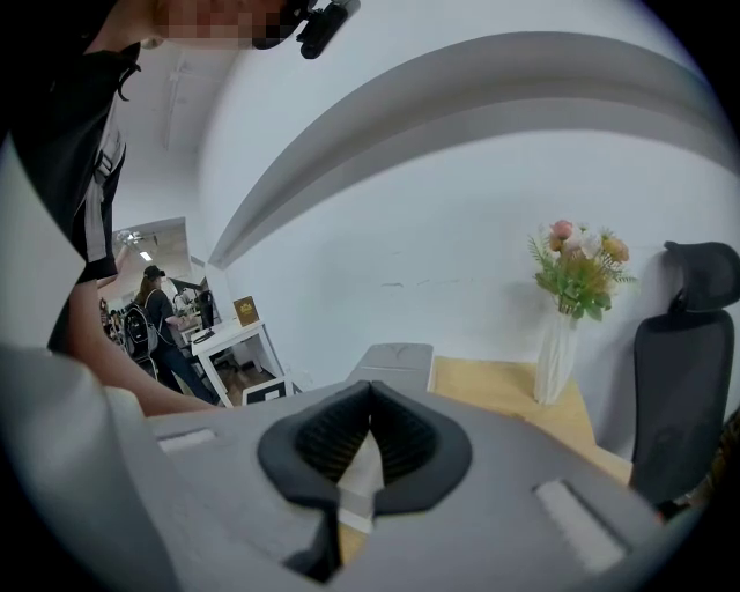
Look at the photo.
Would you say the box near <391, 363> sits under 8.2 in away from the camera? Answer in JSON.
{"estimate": false}
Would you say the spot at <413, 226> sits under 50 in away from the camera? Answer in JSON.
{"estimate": true}
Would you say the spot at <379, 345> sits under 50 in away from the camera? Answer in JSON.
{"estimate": true}
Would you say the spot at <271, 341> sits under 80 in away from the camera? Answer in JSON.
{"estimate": true}
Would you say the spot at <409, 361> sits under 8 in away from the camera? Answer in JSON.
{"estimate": false}
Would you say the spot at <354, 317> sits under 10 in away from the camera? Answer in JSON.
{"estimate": false}
